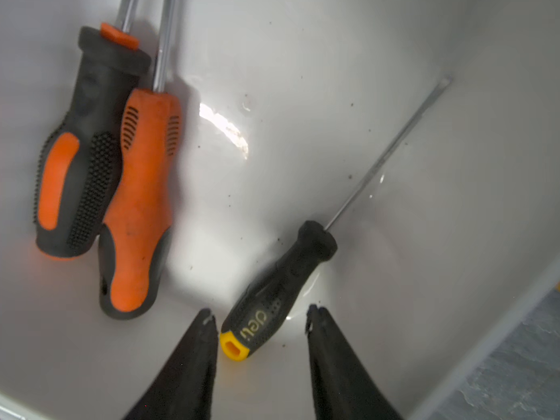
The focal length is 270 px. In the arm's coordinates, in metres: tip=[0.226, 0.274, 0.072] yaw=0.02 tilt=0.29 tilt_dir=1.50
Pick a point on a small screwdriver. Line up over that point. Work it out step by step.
Small screwdriver: at (276, 292)
Where the gripper would land: (258, 255)
Offset right in the picture ≈ 0.008 m
Offset up in the picture ≈ -0.008 m
Picture right, in the arm's axes = (cos(yaw), sin(yaw)) = (cos(0.02), sin(0.02)) = (1.000, 0.020)
Picture up, in the arm's axes = (-sin(yaw), cos(yaw)) = (-0.020, 1.000)
Move = offset right * picture right + offset up * picture up = 0.008 * (1.000, 0.020) + (-0.008) * (-0.020, 1.000) = (0.008, -0.008) m
Target = tip + move = (0.226, 0.274) + (0.008, -0.008) = (0.234, 0.266) m
Length of the move = sqrt(0.008^2 + (-0.008)^2) = 0.011 m
Lined up before moving (within 0.02 m)? 0.011 < 0.02, so yes
